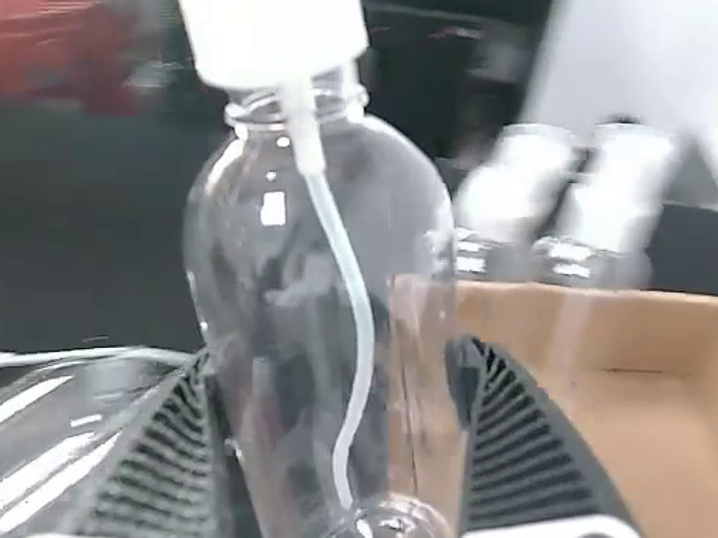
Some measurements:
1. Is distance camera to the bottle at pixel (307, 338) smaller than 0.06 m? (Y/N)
N
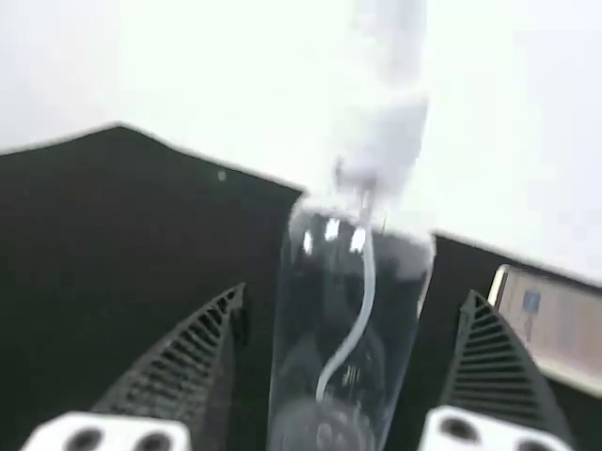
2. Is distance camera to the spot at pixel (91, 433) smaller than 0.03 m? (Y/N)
N
